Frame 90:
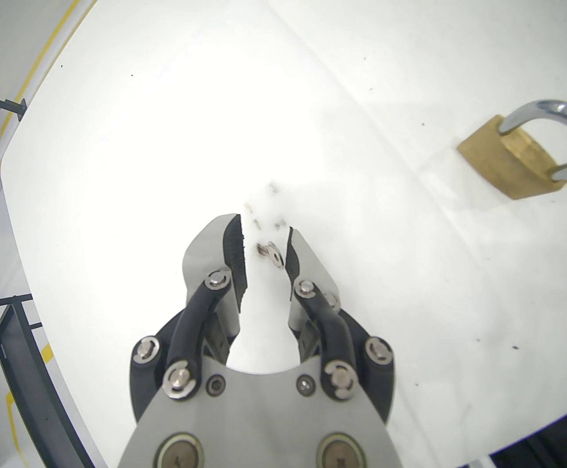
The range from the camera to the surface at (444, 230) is 12.6 cm.
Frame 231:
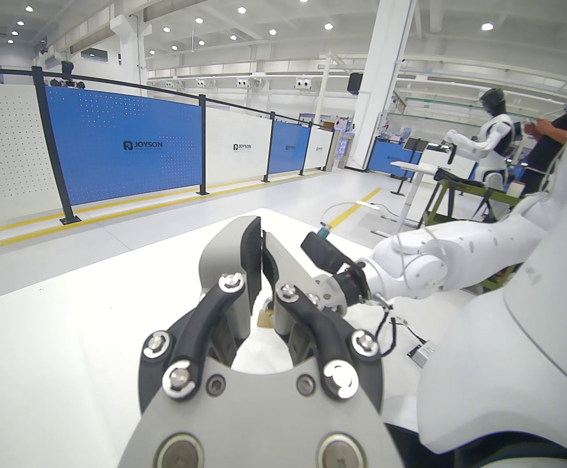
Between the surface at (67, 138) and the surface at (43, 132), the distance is 16.0 cm.
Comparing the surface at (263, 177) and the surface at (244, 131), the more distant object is the surface at (263, 177).
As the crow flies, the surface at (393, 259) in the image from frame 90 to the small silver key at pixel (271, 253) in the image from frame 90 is 8.3 cm.
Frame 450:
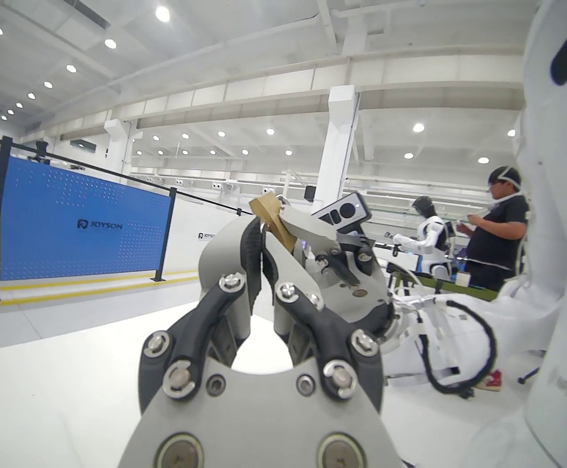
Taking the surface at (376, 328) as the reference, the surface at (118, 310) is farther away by 143.6 cm.
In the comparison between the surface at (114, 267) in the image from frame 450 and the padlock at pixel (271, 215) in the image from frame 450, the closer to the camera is the padlock at pixel (271, 215) in the image from frame 450.
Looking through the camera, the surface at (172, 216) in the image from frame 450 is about 259.6 cm away.
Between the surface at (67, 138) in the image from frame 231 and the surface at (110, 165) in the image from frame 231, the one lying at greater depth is the surface at (110, 165) in the image from frame 231.
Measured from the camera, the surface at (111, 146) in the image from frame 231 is 179.4 cm away.
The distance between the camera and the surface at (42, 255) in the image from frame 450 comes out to 156.0 cm.
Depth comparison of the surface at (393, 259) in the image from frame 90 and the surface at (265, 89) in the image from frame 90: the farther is the surface at (265, 89) in the image from frame 90.
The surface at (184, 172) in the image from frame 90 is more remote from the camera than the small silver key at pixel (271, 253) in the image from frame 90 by 2.7 cm.
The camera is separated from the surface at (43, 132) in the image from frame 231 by 139.0 cm.
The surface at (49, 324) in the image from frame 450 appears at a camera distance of 124.8 cm.
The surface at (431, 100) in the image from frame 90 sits 12.8 cm from the camera.
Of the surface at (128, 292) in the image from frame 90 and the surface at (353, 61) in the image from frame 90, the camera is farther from the surface at (128, 292) in the image from frame 90.
